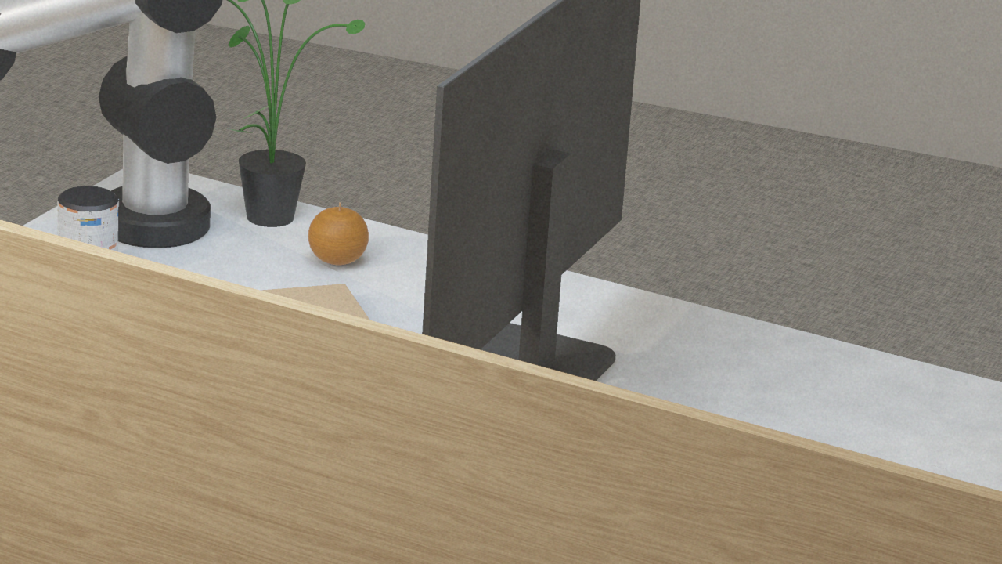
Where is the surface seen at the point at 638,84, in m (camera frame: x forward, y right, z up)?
(6.920, 0.303, 0.434)

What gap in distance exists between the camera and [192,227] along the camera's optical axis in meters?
4.006

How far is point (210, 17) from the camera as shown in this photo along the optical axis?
3911mm

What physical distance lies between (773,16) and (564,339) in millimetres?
3066

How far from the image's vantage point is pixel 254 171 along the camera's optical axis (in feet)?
13.278

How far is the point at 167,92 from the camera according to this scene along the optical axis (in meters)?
3.920

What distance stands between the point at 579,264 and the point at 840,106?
0.963 m

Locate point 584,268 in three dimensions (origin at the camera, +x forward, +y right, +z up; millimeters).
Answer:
(6080, 161, 27)

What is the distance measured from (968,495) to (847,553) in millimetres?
142

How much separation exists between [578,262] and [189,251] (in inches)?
85.93

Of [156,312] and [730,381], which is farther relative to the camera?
[730,381]

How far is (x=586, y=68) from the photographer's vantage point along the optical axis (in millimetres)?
3693

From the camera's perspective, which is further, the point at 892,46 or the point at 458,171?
the point at 892,46

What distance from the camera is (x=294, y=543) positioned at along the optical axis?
127.19 inches

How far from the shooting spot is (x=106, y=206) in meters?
3.835

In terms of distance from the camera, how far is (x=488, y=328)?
3.576m

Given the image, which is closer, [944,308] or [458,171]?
[458,171]

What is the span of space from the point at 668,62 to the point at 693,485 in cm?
394.9

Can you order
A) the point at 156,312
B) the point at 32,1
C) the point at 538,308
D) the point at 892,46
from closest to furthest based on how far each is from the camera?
the point at 156,312
the point at 538,308
the point at 32,1
the point at 892,46

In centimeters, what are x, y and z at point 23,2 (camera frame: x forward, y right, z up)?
(390.1, -59.4, 34.7)

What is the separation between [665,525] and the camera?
301.9 centimetres

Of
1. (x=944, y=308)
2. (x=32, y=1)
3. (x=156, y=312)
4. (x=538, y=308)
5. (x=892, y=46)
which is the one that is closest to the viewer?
(x=156, y=312)

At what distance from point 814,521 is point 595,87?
36.71 inches
